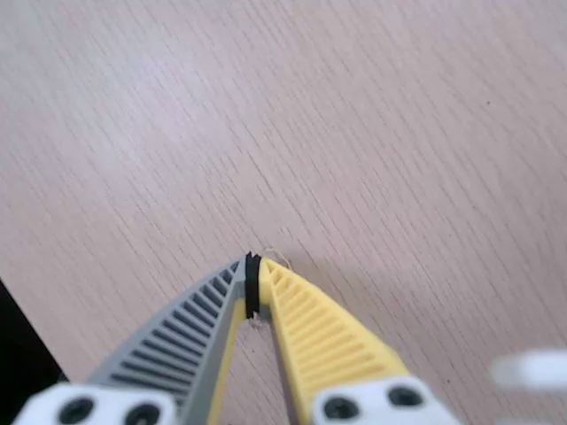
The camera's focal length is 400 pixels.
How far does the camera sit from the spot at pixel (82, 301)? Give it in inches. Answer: 5.8 in or so.
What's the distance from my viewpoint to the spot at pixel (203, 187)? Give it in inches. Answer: 5.4 in from the camera.
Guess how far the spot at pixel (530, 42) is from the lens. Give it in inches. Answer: About 4.7 in from the camera.
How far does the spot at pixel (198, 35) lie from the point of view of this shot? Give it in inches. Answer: Roughly 5.1 in from the viewpoint.
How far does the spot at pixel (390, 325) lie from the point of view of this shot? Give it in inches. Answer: About 5.3 in.
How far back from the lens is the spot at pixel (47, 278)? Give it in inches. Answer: That's 5.8 in.
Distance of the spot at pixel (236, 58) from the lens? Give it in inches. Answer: I'd estimate 5.1 in.
